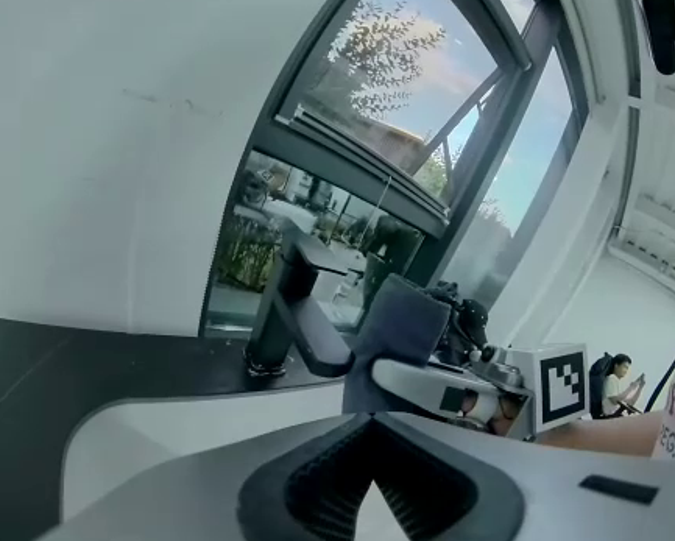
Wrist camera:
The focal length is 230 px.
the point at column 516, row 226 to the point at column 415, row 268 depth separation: 41.2 centimetres
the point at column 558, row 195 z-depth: 114.8 centimetres
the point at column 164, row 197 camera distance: 24.1 centimetres
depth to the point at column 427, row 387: 15.3 centimetres
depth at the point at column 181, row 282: 29.0 centimetres
